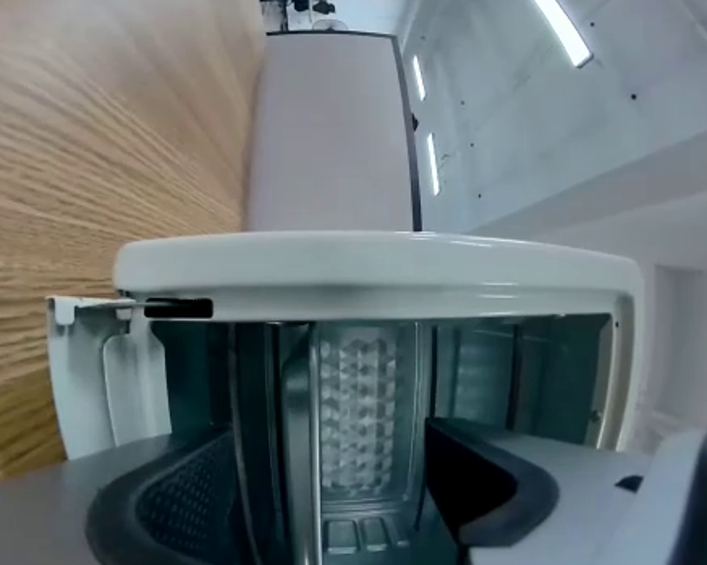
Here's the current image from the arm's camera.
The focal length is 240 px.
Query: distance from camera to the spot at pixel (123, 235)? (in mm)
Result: 93
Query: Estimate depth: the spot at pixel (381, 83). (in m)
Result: 0.346
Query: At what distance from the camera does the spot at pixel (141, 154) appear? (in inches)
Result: 4.0
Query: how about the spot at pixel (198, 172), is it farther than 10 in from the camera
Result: No.
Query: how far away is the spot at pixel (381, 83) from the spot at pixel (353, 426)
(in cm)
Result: 51.2
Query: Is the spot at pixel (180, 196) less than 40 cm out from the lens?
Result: Yes.
